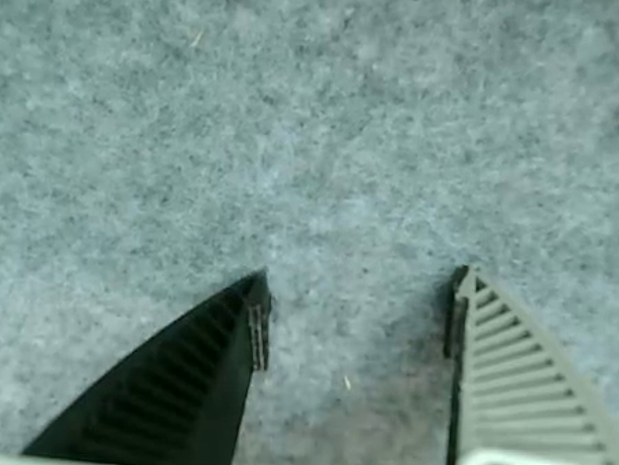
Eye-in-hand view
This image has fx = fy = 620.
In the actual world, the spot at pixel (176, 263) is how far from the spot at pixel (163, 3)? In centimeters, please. 6.1 cm.
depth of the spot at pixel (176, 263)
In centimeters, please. 15.2 cm.
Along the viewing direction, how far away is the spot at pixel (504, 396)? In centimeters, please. 9.1 cm.
